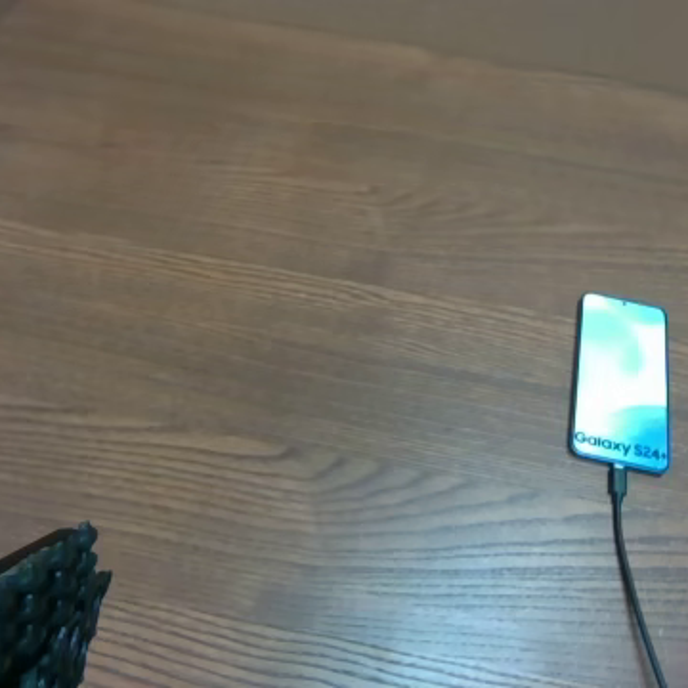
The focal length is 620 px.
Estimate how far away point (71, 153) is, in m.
0.60
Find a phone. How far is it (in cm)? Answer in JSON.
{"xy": [620, 385], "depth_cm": 49.8}
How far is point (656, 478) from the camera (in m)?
0.46
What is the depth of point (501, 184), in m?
0.62
